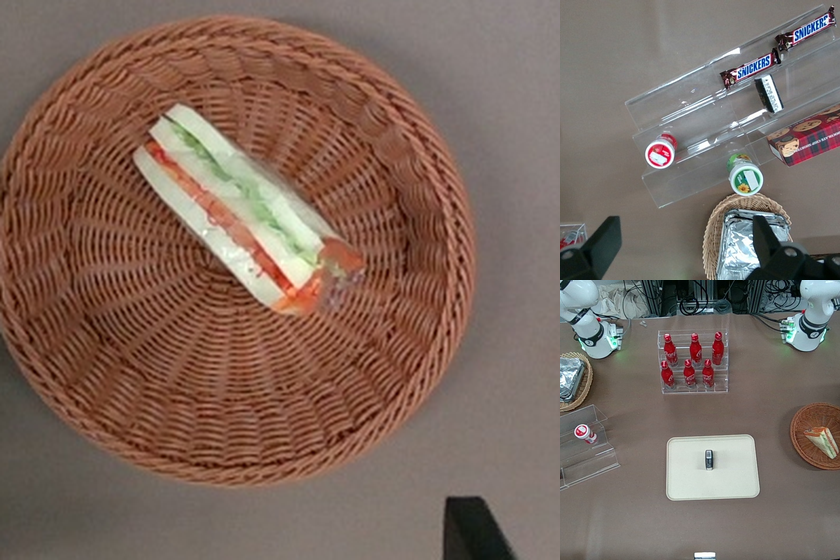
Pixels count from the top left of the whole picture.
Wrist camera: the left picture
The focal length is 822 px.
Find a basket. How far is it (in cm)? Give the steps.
Position in the image: (70, 333)
Opposite edges: (230, 17), (230, 485)
Span in pixels = 485 - 17 = 468 px
True span ~ 29.1 cm
Distance from the camera = focal length * true span / span in pixels = 822 * 29.1 / 468 = 51.1 cm
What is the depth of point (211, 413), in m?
0.556
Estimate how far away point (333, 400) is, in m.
0.548
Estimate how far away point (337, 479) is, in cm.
59.4
